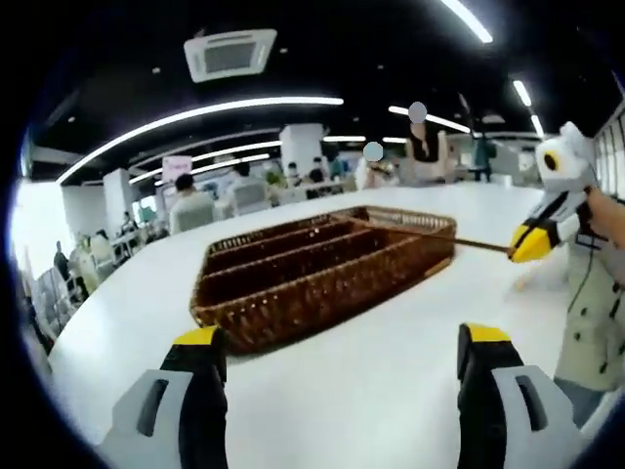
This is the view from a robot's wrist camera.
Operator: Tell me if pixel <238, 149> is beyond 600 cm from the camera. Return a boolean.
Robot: false
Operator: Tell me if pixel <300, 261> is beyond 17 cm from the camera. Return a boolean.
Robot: true
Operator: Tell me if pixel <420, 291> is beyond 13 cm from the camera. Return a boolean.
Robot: true
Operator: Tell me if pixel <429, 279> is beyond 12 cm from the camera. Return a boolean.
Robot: true
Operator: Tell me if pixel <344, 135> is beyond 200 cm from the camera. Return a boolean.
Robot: true
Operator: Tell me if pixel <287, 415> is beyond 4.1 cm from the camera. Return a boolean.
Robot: true
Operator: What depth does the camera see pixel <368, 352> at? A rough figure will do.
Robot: 15 cm
